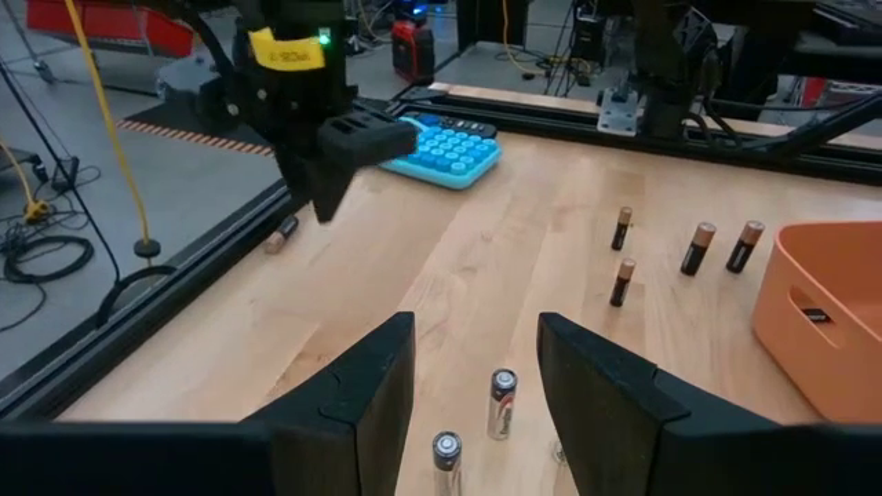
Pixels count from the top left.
How far is the small dark-and-silver cylindrical battery seen at x=706, y=229 from the end effector fingertips?
=> The Euclidean distance from the gripper fingertips to the small dark-and-silver cylindrical battery seen at x=706, y=229 is 33.5 centimeters.
What's the z-distance of the blue calculator from the camera?
=> Along the camera's viewing axis, the blue calculator is 51.8 centimeters out.
